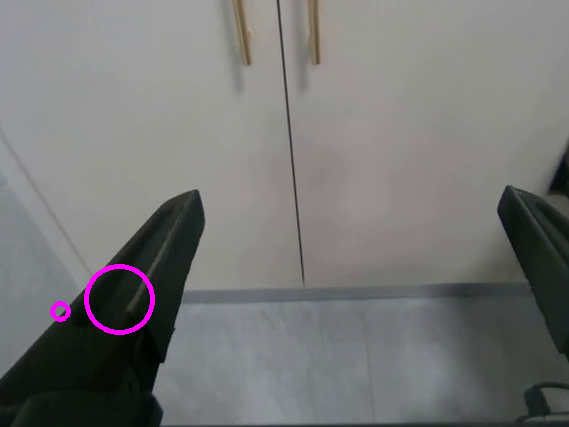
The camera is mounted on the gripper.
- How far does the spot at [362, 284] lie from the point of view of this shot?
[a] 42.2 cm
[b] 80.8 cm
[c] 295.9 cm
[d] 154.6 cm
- [b] 80.8 cm
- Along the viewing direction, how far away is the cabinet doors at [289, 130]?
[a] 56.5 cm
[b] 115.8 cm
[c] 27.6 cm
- [a] 56.5 cm
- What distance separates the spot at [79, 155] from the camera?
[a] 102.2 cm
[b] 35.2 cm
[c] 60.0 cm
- [c] 60.0 cm
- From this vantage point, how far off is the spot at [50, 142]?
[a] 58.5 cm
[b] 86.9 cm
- [a] 58.5 cm
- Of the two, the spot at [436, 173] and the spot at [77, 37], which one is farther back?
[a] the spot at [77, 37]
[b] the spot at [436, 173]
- [b] the spot at [436, 173]
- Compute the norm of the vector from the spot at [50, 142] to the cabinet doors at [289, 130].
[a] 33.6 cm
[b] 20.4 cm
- [a] 33.6 cm
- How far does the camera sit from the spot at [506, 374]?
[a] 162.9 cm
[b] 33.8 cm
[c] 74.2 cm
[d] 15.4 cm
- [c] 74.2 cm
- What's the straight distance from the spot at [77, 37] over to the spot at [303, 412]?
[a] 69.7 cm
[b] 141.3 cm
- [a] 69.7 cm
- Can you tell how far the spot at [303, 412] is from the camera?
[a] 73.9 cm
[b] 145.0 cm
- [a] 73.9 cm
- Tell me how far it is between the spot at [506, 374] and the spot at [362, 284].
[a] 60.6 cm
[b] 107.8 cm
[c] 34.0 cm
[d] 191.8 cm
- [c] 34.0 cm
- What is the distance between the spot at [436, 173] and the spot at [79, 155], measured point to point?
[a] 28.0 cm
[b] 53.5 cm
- [b] 53.5 cm
